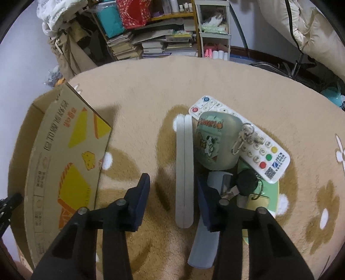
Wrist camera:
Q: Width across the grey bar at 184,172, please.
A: Around 1.6 centimeters.
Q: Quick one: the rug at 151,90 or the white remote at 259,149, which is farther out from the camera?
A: The rug.
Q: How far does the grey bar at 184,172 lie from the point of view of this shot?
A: Around 11.0 centimeters.
